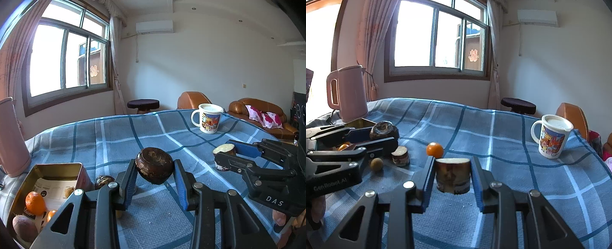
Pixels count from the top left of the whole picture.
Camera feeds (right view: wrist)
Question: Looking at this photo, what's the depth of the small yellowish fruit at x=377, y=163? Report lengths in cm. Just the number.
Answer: 20

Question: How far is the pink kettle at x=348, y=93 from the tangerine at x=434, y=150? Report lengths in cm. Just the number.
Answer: 43

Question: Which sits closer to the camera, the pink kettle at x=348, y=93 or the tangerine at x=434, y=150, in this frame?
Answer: tangerine

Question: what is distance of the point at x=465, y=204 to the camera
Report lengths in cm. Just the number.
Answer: 17

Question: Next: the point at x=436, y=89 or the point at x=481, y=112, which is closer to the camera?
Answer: point at x=481, y=112

